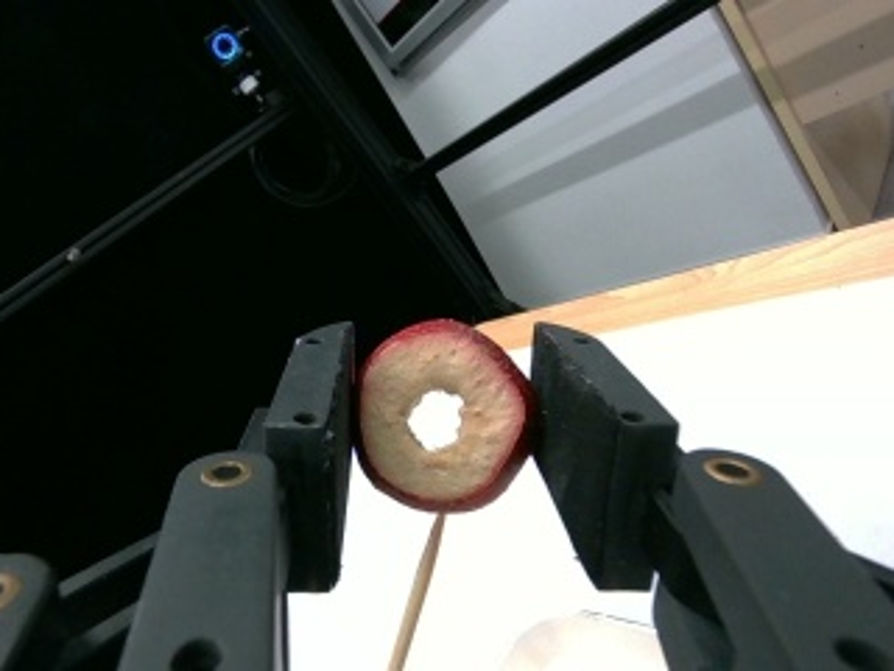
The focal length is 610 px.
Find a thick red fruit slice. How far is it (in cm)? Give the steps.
Pixel: (437, 356)
Opposite edges: (358, 415), (532, 415)
Size in the image = 532 − 358 = 174 px
True size ≈ 2.3 cm
Depth = focal length × true size ÷ size in the image = 610 × 2.3 ÷ 174 = 8.1 cm
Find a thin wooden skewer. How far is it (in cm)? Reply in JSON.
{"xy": [426, 571], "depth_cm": 36.8}
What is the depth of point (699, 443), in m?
0.307
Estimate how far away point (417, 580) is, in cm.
36.8
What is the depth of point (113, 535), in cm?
118.5
